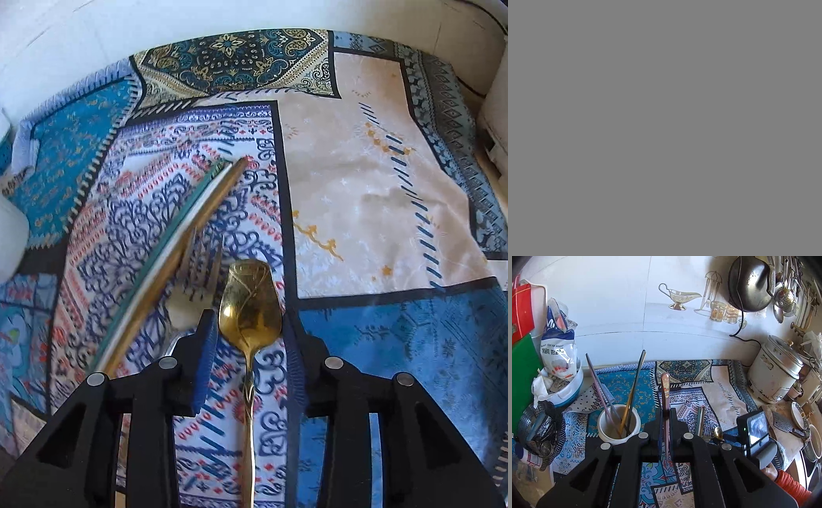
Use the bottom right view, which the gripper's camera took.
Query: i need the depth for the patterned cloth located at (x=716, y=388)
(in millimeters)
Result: 464 mm.
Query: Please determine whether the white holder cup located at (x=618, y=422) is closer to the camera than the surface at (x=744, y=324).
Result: Yes.
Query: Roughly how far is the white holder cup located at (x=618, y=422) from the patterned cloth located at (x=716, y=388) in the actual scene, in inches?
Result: 14.9 in.
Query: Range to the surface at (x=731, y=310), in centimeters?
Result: 34.0 cm.
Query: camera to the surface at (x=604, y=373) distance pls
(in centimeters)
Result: 39.4 cm.
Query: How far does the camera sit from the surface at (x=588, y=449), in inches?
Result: 9.2 in.
